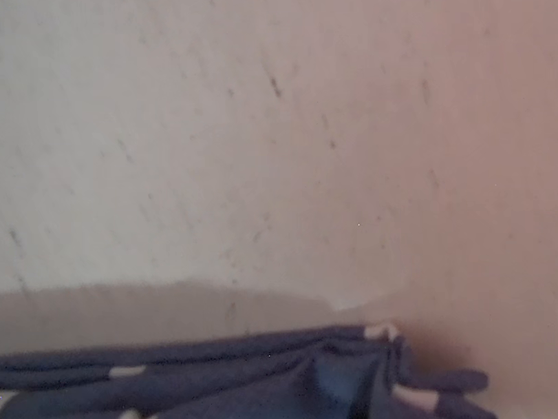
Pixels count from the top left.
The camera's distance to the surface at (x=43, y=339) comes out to thirteen centimetres.
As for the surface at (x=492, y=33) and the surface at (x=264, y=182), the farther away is the surface at (x=264, y=182).
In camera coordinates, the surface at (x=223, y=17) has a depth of eight centimetres.
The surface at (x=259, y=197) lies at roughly nine centimetres from the camera.
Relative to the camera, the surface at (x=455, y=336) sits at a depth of nine centimetres.
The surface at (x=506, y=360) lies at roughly eight centimetres from the camera.
